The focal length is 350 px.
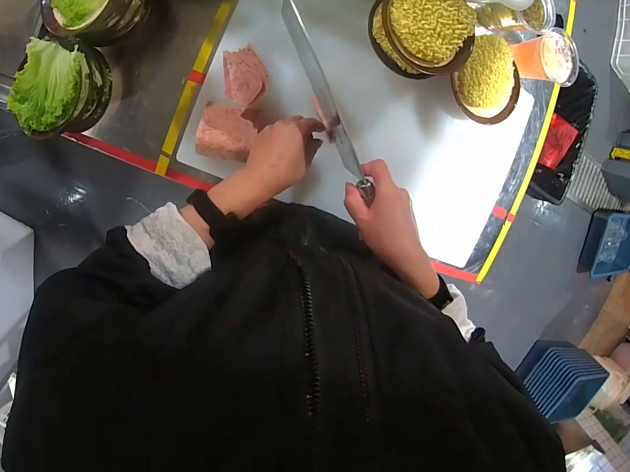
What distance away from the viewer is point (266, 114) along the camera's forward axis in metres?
0.466

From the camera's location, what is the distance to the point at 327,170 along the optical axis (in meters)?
0.502

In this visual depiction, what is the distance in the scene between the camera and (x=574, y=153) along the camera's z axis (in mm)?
798

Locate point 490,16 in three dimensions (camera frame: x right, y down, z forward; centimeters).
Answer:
(31.2, -35.3, 44.2)

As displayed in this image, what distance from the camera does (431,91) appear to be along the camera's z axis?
48.6cm

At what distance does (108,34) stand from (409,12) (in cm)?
41.7

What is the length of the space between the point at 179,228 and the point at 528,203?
1842 millimetres

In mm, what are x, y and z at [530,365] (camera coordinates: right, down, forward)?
(1438, 926, 1870)

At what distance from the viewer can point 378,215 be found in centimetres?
36.9

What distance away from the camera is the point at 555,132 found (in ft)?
2.880

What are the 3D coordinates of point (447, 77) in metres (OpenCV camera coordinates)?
(0.220, -0.244, 0.482)

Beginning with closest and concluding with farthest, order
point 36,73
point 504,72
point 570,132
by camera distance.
point 36,73 → point 504,72 → point 570,132

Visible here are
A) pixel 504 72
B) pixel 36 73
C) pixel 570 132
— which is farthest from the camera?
pixel 570 132

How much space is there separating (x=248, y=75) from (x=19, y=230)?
1.429 m

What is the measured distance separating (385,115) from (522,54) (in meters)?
0.284

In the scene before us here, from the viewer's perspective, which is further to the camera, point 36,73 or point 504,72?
point 504,72

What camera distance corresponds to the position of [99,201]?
1.273 m

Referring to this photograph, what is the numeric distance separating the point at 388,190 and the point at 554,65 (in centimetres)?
37.4

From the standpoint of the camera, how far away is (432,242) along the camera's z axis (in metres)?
0.586

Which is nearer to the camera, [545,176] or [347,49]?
[347,49]

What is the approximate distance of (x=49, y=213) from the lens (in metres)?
1.161

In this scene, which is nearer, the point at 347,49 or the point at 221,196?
the point at 221,196

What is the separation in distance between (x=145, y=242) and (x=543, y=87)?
28.29 inches
